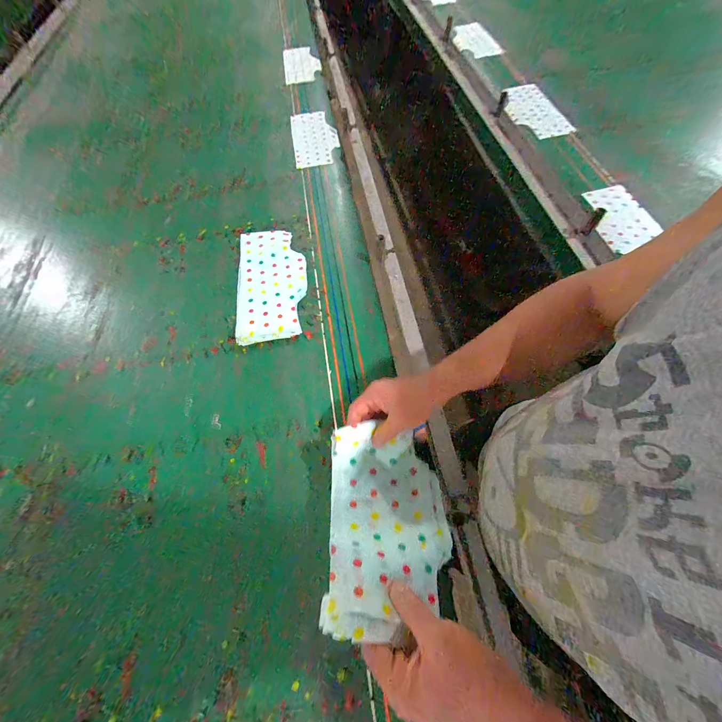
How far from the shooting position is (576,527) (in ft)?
0.835

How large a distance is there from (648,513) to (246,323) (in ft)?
2.020

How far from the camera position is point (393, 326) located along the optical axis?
2.048ft

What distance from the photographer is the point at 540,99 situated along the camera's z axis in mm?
937

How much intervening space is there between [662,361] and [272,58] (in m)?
1.703

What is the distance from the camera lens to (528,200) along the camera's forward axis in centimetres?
78.1

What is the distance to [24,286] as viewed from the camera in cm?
73.9

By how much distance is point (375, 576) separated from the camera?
1.073ft

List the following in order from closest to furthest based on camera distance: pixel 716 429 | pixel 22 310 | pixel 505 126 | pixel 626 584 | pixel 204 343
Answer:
pixel 716 429 → pixel 626 584 → pixel 204 343 → pixel 22 310 → pixel 505 126

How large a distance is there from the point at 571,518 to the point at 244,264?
70.7 centimetres

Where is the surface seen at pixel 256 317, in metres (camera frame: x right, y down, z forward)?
(-0.210, -0.087, 0.616)

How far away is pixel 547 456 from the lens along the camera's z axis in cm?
29.3

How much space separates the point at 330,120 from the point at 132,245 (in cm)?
74.3

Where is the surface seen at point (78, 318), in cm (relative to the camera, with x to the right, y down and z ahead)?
(-63.6, -9.5, 69.0)

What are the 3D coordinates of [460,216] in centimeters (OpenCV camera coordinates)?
(26.7, -38.7, 82.2)

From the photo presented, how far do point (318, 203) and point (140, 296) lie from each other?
47.8cm

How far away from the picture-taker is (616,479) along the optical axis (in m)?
0.228

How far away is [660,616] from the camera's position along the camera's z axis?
0.653 feet

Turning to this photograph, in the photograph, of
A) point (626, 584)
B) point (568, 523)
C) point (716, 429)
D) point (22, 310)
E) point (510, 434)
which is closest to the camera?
point (716, 429)

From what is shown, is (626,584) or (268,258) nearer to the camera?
(626,584)

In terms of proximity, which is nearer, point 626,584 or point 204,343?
point 626,584

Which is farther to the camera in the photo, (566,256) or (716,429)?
(566,256)

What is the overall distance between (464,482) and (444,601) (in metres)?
0.140
